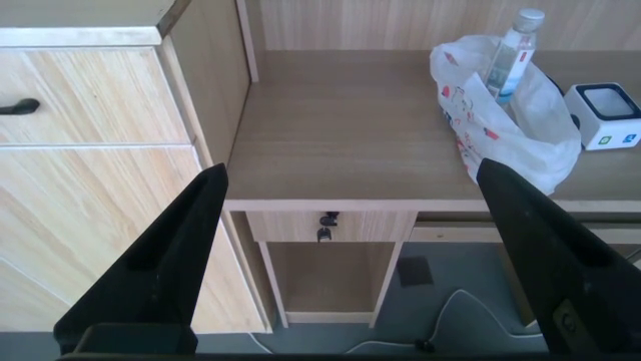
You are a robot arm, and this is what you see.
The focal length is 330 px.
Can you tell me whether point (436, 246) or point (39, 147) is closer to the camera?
Point (39, 147)
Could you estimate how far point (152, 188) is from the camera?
49.5 cm
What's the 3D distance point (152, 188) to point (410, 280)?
93.1 cm
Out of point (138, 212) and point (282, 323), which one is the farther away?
Point (282, 323)
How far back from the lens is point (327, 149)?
57.6 cm
